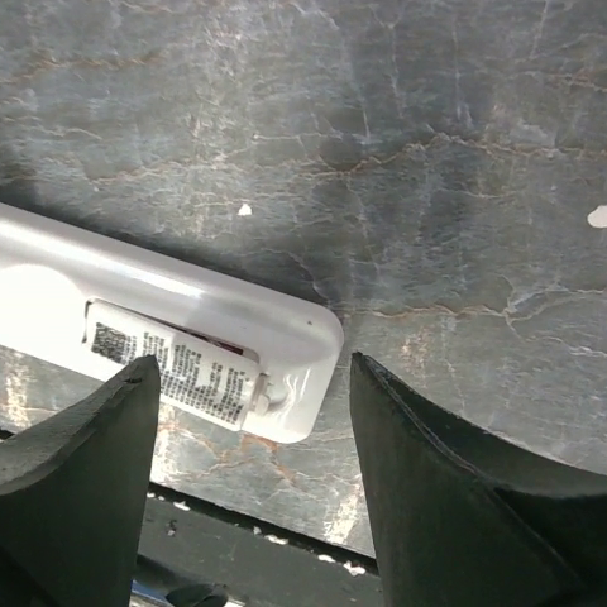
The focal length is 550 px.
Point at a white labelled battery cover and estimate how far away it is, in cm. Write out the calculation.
Position in the image: (211, 378)
Edges: (86, 331), (266, 404)
Span in the image = √((266 − 86)² + (404 − 331)²) = 194 px
True span ≈ 6.0 cm
Depth = focal length × true span ÷ span in the image = 550 × 6.0 ÷ 194 = 17.0 cm
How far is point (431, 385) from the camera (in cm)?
17.7
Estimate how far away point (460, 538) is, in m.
0.07
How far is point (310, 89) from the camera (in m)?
0.15
